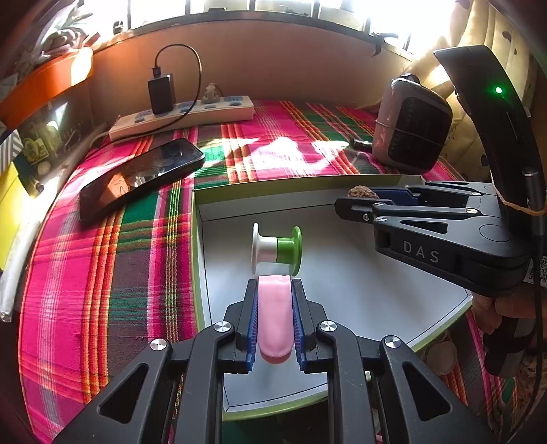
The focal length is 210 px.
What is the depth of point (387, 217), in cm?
10.0
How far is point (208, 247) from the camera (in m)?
0.154
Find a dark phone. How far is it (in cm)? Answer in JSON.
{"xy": [171, 161], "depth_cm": 20.7}
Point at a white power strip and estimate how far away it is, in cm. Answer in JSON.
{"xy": [234, 108], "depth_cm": 28.8}
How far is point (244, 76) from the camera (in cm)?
36.6
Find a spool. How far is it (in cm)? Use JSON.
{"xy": [276, 250], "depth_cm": 12.9}
